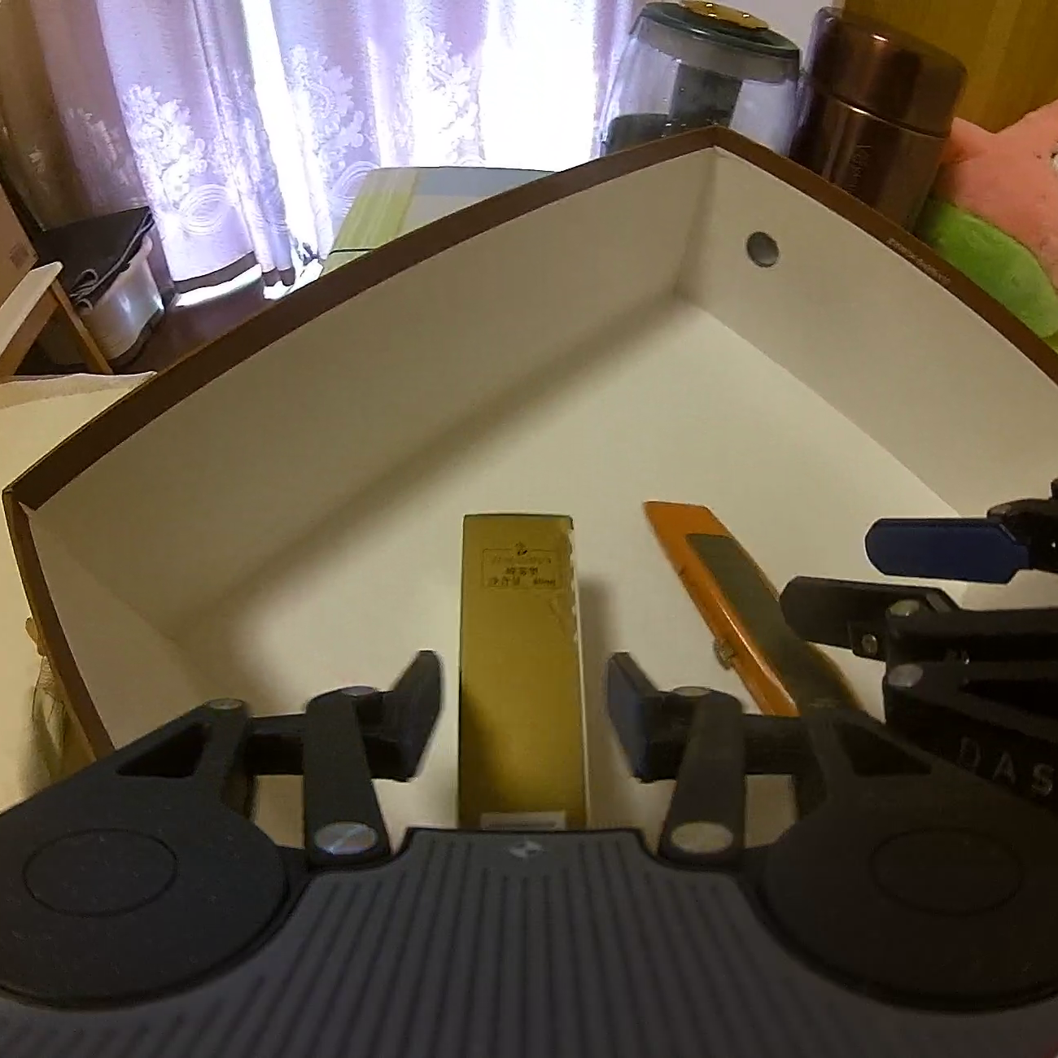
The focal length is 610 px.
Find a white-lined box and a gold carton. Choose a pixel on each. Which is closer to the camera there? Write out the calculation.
White-lined box: pixel (379, 391), depth: about 22.0 cm
Gold carton: pixel (523, 652), depth: about 17.0 cm
Comparison: 17.0 < 22.0
Closer to the camera: gold carton
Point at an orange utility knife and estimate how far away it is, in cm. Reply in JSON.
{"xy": [729, 599], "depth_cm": 22.6}
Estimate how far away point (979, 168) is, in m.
0.296
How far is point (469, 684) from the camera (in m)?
0.164
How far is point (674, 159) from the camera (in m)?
0.244
